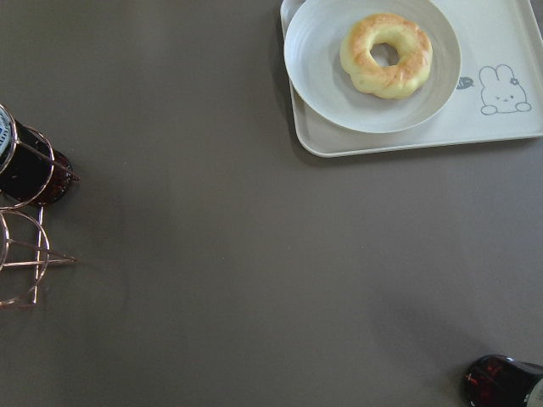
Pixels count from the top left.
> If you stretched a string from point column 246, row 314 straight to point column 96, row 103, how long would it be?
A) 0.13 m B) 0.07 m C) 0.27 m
C
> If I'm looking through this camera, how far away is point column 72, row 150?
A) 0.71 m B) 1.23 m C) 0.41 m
C
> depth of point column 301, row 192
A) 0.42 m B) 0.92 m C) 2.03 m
A
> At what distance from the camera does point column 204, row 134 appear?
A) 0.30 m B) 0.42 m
B
